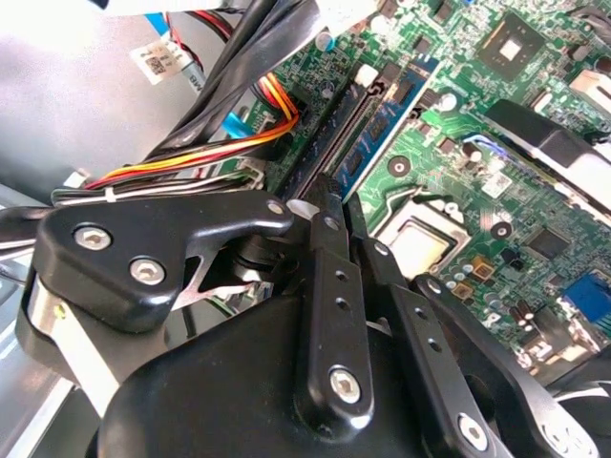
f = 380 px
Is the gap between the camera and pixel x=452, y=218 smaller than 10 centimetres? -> No
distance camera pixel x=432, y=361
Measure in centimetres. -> About 7.9 centimetres
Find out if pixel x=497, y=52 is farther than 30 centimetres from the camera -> No
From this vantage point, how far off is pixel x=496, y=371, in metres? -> About 0.093 metres
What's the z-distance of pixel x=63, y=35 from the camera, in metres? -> About 0.192 metres
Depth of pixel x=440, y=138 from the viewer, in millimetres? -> About 194 millimetres
